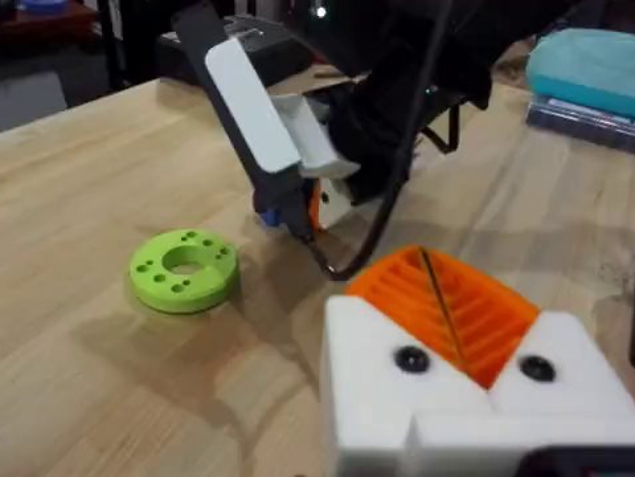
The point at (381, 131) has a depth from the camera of 348 millimeters.
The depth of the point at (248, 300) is 398 millimeters.
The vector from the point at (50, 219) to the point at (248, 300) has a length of 220 millimeters.
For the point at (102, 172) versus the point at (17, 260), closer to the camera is the point at (17, 260).
